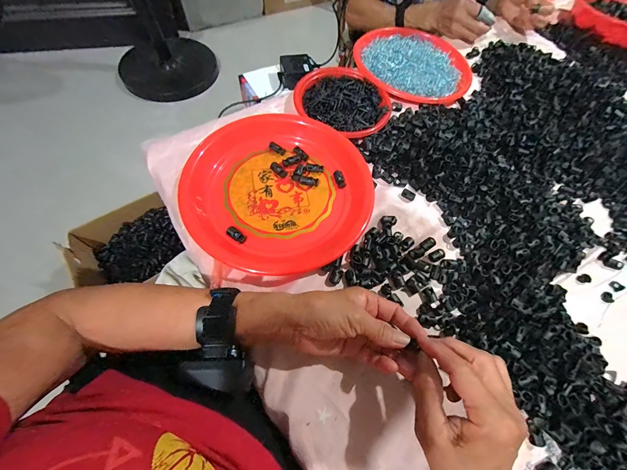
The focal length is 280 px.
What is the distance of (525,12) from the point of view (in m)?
0.591

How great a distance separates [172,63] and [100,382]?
4.302ft

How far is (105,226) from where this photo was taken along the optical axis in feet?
2.390

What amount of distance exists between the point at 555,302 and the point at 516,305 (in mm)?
70

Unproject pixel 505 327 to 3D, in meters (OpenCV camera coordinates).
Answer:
(0.222, 0.107, 0.320)

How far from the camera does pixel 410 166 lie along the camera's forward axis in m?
0.413

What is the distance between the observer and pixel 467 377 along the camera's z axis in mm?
227

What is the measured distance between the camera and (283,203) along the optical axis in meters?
0.390

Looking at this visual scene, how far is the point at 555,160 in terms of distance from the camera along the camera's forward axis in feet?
1.452

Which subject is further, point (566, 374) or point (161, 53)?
point (161, 53)

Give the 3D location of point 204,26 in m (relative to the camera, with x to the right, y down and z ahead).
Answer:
(-0.480, -0.922, 1.221)

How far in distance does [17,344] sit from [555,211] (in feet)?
2.026

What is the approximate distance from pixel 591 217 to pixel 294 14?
1568mm

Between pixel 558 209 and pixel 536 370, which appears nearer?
pixel 536 370

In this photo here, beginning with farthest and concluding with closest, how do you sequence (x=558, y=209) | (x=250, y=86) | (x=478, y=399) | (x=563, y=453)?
1. (x=250, y=86)
2. (x=558, y=209)
3. (x=563, y=453)
4. (x=478, y=399)

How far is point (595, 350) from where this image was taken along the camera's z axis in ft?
1.084

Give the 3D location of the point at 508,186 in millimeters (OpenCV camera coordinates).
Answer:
(283, -71, 401)

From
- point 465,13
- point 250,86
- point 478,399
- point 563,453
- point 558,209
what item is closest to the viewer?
point 478,399

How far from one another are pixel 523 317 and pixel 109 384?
454 millimetres

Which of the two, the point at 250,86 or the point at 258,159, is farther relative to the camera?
the point at 250,86

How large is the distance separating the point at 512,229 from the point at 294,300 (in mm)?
318

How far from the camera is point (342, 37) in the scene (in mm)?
840

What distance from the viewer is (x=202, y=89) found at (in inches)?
45.28
